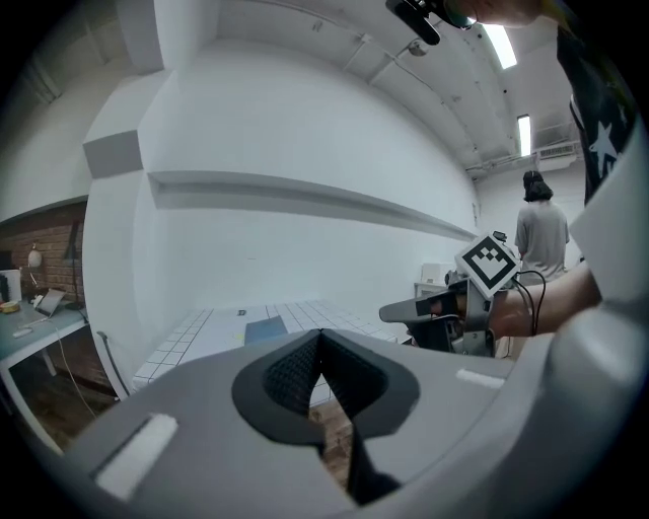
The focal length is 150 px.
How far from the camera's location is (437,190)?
162.5 cm

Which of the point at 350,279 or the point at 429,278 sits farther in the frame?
the point at 429,278

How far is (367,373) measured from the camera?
0.066 meters

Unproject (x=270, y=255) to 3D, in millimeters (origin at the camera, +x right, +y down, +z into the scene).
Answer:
(-318, -12, 880)

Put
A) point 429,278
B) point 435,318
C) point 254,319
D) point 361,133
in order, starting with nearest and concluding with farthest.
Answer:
point 435,318
point 254,319
point 361,133
point 429,278

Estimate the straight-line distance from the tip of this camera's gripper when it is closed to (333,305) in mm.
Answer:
817

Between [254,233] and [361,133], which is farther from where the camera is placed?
[361,133]

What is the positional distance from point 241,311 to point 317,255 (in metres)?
0.572

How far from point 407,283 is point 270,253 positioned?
1.351 meters

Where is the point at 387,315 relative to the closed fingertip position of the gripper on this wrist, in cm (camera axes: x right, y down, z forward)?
(8.7, 3.3, 10.0)

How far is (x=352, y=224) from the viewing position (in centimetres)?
113.9

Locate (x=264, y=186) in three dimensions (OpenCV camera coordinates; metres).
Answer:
(-0.354, -0.428, 0.827)

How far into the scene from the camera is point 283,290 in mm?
916

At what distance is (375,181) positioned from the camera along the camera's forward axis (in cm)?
107.3

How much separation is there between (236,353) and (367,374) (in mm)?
71

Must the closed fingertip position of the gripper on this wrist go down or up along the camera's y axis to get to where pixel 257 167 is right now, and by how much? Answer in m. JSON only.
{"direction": "up", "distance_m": 0.522}

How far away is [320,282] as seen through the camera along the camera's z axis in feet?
3.371

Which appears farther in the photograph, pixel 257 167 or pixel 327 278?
pixel 327 278

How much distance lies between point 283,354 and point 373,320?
1369 mm

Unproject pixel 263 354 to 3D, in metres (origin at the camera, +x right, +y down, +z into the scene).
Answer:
(-0.033, 0.052, 0.072)

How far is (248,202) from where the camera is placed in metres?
0.814

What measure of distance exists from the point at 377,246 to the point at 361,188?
20.18 inches

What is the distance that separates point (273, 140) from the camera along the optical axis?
720mm

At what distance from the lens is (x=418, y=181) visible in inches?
54.82

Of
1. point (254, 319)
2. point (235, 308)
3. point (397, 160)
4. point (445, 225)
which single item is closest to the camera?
point (254, 319)

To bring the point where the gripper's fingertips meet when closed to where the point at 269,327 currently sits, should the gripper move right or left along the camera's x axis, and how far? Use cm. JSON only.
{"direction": "left", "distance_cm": 22.8}

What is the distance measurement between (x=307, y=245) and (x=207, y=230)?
603 millimetres
